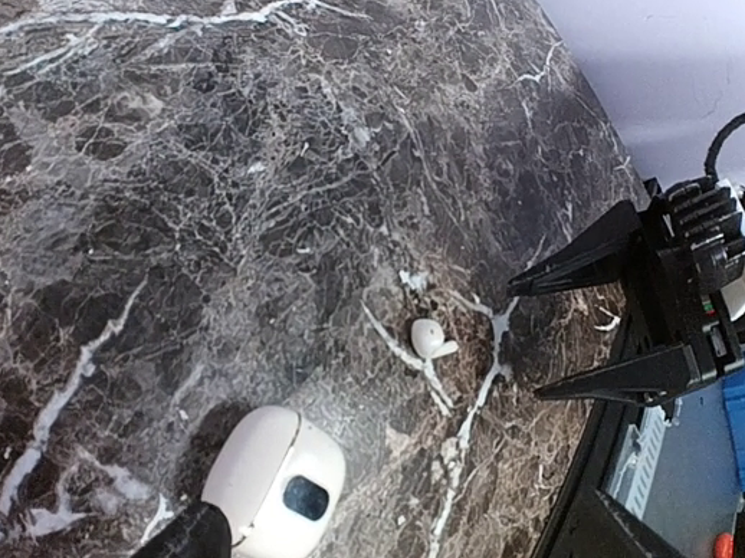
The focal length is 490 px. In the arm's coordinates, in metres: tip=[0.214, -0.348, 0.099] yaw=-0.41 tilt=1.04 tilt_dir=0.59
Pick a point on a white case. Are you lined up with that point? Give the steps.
White case: pixel (276, 483)
Spot straight below the gripper: (260, 503)
Offset right in the image ≈ 0.006 m
Offset up in the image ≈ 0.006 m
Image right, in the arm's axes = (cos(yaw), sin(yaw)) = (cos(-0.41), sin(-0.41)) = (0.917, -0.399)
Image up, in the arm's axes = (-sin(yaw), cos(yaw)) = (0.399, 0.917)
Move = offset right · image right + offset up · image up = 0.006 · (0.917, -0.399) + 0.006 · (0.399, 0.917) = (0.008, 0.003) m
Goal = tip + move = (0.214, -0.348) + (0.008, 0.003) = (0.222, -0.345) m
Distance to move = √(0.008² + 0.003²) = 0.009 m
Lined up (within 0.02 m)? 0.009 < 0.02, so yes
